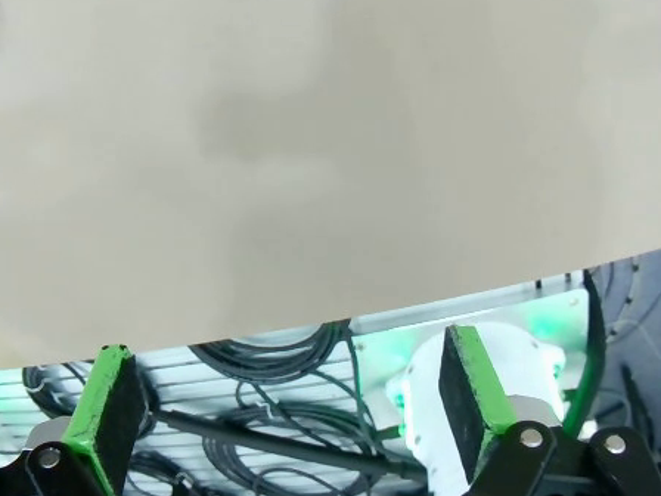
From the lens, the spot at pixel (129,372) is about 12.6 centimetres away.
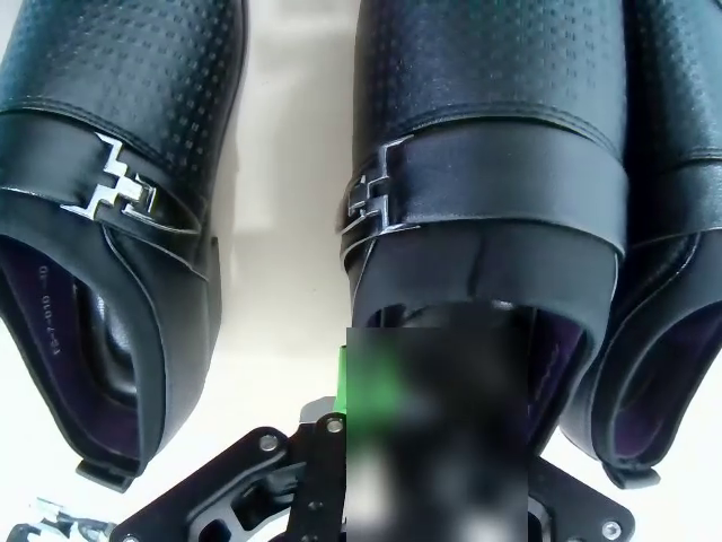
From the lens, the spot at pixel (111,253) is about 9.8 centimetres away.
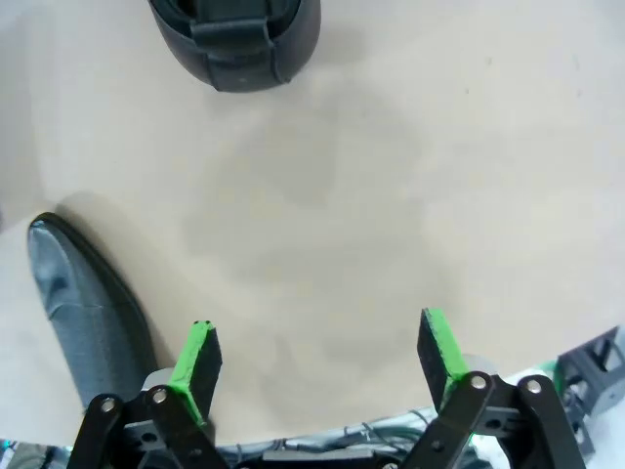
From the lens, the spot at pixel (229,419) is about 31.2 centimetres away.
